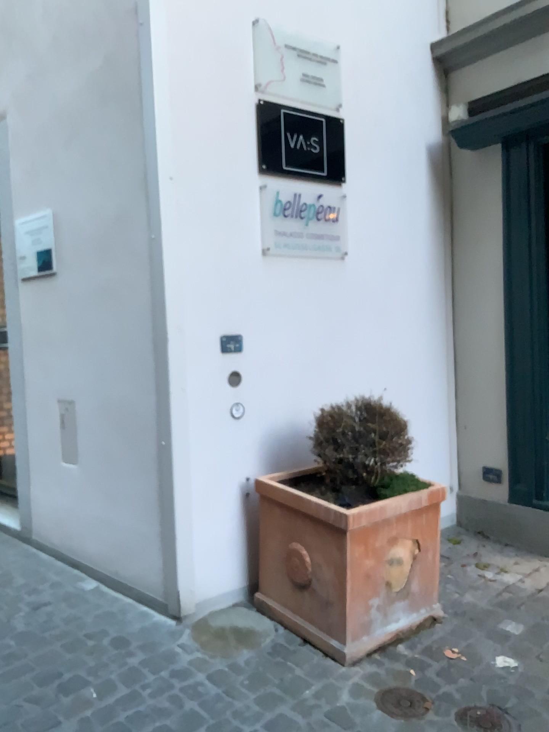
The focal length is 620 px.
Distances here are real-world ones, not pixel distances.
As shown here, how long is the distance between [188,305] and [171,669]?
1.35m

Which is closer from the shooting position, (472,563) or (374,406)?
(374,406)

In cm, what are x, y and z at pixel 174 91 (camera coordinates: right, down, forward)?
(-39, -106, 245)

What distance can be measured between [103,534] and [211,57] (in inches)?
84.6

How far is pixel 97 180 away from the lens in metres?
2.71

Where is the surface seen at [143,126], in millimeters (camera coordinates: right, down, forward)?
(-515, -918, 2438)

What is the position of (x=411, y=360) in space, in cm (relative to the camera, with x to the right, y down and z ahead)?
(75, 1, 332)

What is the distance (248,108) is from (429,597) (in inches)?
85.7

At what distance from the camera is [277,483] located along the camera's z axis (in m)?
2.61

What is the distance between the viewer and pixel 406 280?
10.8ft

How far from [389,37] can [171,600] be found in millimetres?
2922

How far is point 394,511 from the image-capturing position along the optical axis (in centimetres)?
230

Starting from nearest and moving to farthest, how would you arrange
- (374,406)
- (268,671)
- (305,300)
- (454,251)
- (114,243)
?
(268,671)
(374,406)
(114,243)
(305,300)
(454,251)

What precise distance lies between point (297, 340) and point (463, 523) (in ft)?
5.15

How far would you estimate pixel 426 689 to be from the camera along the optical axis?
2049 millimetres

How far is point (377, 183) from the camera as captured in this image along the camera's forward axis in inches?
124

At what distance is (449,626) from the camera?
7.99ft

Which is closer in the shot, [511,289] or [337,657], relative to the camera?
[337,657]

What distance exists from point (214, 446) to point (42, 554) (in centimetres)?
133

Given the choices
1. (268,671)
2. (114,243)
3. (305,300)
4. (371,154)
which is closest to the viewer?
(268,671)

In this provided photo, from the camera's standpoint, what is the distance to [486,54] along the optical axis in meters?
3.22

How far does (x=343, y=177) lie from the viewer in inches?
117

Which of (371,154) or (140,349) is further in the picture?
(371,154)
